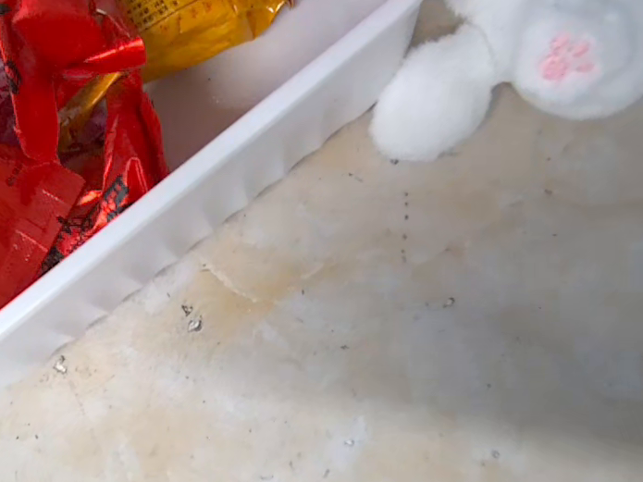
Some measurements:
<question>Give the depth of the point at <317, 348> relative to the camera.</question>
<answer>Approximately 8.6 in.</answer>
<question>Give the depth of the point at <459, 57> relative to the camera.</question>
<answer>Approximately 8.8 in.</answer>
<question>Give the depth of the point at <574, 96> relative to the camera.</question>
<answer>Approximately 8.4 in.</answer>
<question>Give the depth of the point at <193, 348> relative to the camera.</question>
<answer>Approximately 8.6 in.</answer>
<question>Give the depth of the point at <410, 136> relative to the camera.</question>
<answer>Approximately 8.9 in.</answer>
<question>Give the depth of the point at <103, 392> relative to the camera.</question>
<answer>Approximately 8.5 in.</answer>
